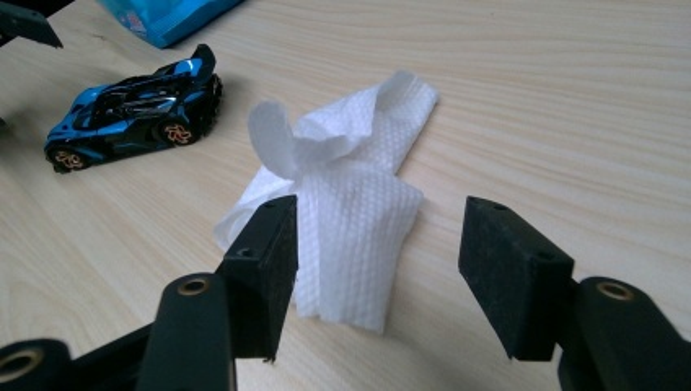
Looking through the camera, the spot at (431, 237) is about 16 centimeters away.
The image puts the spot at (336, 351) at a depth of 14 centimeters.
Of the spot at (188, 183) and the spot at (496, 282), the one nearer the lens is the spot at (496, 282).
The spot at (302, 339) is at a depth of 15 centimeters.
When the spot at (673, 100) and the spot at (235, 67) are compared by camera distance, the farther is the spot at (235, 67).
